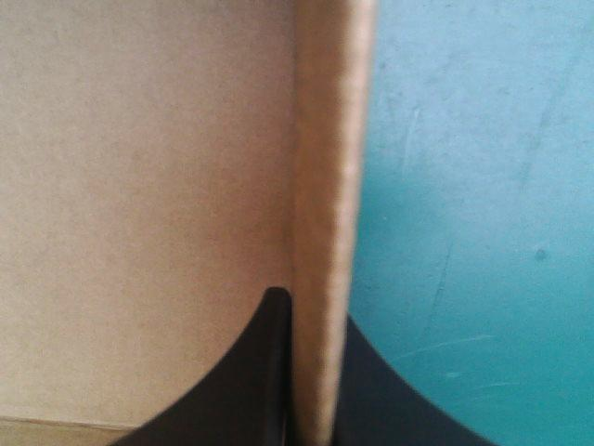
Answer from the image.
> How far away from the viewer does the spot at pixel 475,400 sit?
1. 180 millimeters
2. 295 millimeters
1
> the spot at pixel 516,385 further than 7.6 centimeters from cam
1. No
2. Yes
2
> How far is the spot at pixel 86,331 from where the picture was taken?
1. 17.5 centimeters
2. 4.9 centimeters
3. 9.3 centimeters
1
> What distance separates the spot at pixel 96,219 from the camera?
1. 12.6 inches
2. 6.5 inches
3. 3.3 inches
2
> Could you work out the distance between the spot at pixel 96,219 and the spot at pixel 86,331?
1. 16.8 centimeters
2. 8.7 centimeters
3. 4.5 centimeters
3
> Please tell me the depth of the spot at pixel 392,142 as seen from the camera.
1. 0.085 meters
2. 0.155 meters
2
